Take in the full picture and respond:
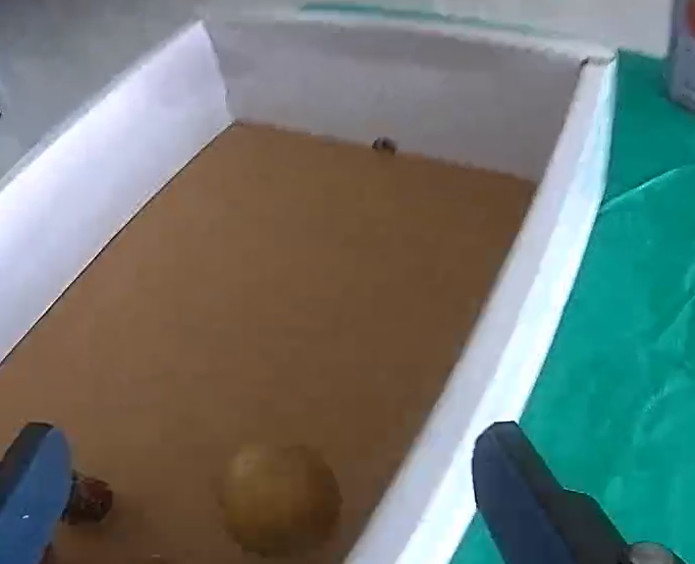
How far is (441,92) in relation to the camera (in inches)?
14.94

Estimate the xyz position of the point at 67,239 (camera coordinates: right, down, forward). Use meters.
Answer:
(-0.189, -0.028, 0.395)

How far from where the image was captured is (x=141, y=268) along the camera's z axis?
0.40 metres

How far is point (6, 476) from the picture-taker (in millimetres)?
86

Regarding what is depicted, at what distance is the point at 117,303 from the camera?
0.38m

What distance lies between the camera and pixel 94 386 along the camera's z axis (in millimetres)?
337

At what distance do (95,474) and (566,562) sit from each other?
28.2cm

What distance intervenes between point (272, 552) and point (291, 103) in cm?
31.9

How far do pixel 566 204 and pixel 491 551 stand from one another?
0.495 ft

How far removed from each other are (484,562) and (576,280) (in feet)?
0.55

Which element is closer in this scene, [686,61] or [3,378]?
[3,378]

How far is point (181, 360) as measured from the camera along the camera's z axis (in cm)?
34.1

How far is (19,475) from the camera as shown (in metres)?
0.09

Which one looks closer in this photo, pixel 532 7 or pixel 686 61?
pixel 686 61

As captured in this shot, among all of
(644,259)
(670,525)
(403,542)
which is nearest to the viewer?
(403,542)

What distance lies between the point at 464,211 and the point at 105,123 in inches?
9.56

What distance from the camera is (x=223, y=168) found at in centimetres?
45.4

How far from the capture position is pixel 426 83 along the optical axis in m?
0.38

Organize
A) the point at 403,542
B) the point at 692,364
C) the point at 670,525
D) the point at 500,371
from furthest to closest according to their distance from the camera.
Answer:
the point at 692,364 > the point at 670,525 > the point at 500,371 > the point at 403,542

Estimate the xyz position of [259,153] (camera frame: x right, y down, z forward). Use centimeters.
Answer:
(-6.5, -9.7, 46.0)

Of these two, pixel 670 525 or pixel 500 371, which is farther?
pixel 670 525

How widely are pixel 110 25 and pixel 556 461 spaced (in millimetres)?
2366

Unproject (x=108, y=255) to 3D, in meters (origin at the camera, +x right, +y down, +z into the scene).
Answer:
(-0.164, -0.018, 0.411)
